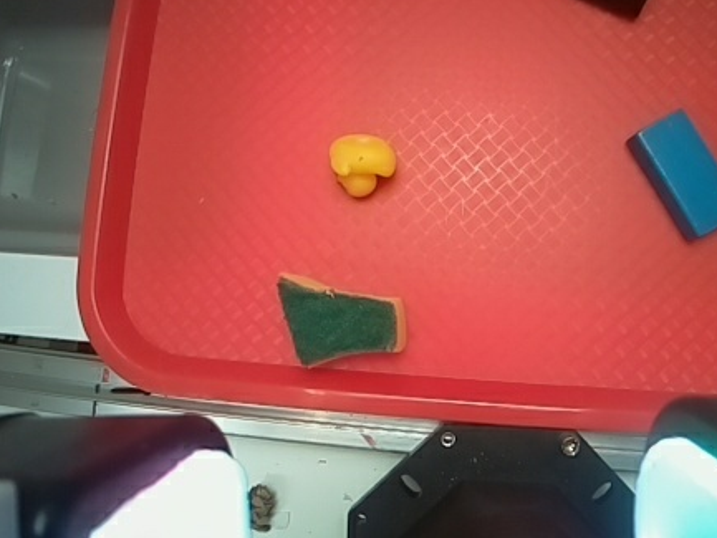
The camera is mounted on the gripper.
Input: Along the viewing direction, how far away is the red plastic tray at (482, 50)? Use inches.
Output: 11.2 in.
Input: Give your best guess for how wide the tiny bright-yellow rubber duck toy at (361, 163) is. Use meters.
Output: 0.030 m.
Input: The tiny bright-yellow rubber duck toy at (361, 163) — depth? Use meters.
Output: 0.259 m.
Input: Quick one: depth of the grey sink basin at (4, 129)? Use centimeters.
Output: 29.2 cm.
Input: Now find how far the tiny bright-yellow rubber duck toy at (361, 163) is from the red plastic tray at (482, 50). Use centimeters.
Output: 9.2 cm.
